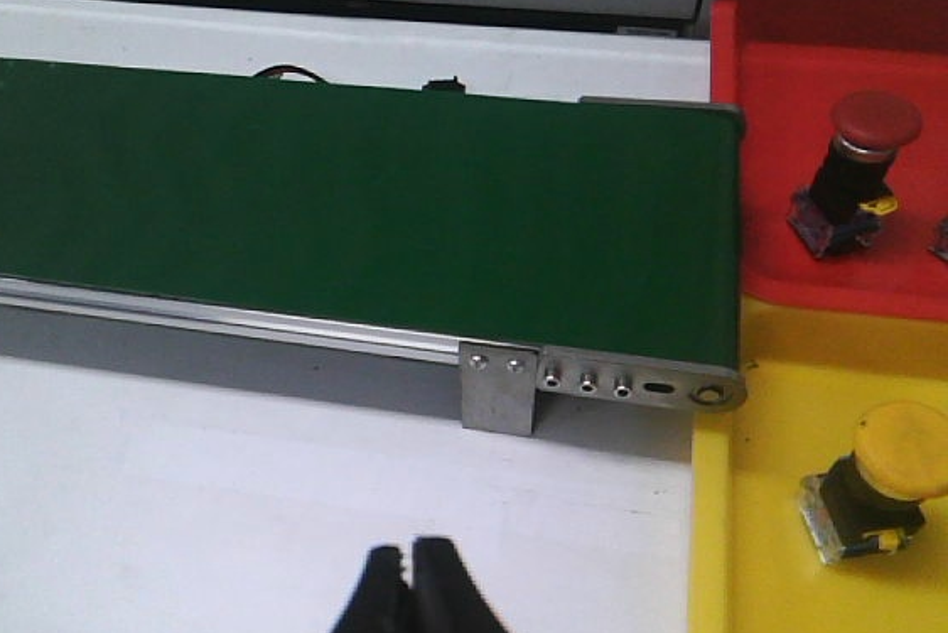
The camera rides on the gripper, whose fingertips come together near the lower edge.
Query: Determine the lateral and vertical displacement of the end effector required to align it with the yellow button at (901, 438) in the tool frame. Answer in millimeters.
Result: right by 170 millimeters, down by 51 millimeters
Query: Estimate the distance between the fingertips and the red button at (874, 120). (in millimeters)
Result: 365 millimeters
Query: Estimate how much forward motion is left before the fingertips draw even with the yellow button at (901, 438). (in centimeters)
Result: 17.1 centimeters
